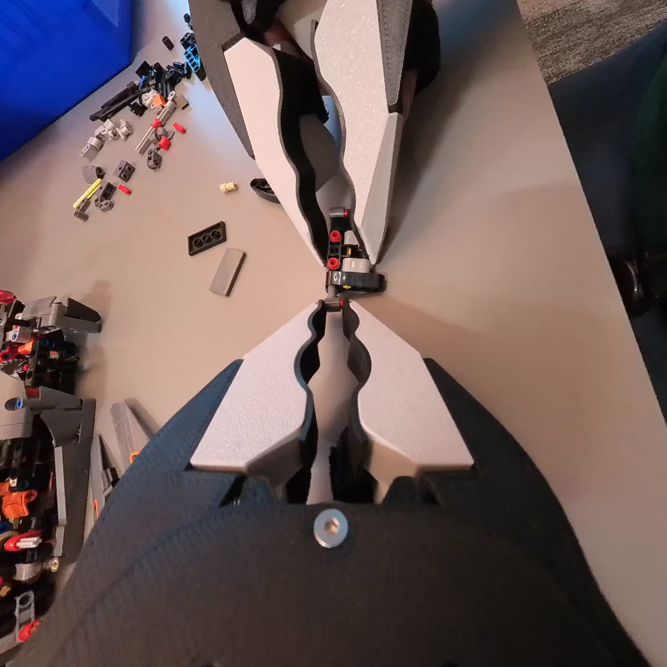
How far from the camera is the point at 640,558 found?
3.81 inches

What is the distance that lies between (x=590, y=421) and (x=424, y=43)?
0.170 m

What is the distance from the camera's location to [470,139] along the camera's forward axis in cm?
15.3

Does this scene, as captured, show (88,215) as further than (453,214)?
Yes

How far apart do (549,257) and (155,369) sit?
24.0cm

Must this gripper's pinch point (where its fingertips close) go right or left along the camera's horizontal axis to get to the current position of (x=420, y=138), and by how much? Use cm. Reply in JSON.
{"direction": "right", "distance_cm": 5.1}

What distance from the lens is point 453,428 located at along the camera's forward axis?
71mm

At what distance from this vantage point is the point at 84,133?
311mm

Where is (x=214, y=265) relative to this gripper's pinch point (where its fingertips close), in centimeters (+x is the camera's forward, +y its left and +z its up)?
(4.7, 8.4, 3.3)

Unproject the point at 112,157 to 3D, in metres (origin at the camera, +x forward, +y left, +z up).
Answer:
(0.278, 0.220, 0.175)

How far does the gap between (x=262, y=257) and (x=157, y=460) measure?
0.475ft

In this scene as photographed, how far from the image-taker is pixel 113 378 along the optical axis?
0.679 ft

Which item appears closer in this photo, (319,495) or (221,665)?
(221,665)

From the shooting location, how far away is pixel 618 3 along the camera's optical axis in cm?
87.9

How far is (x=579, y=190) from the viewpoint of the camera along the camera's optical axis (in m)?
0.130

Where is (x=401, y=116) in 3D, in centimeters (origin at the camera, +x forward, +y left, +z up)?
(11.2, -2.7, 8.7)

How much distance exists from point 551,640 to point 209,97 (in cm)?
35.1

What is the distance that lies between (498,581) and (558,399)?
0.099m

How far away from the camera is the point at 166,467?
0.062m

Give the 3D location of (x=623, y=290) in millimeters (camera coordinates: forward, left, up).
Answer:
(121, -125, 18)

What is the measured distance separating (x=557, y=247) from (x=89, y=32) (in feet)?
1.491

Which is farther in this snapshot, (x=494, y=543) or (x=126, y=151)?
(x=126, y=151)

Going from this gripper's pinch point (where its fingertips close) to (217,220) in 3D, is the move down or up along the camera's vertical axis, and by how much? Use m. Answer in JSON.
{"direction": "up", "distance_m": 0.068}

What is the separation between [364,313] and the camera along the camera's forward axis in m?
0.120

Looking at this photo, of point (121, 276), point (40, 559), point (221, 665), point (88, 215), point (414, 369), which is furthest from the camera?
point (88, 215)

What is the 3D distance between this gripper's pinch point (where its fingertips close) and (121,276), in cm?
19.5

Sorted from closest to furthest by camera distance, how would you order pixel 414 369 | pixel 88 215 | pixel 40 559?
pixel 414 369, pixel 40 559, pixel 88 215
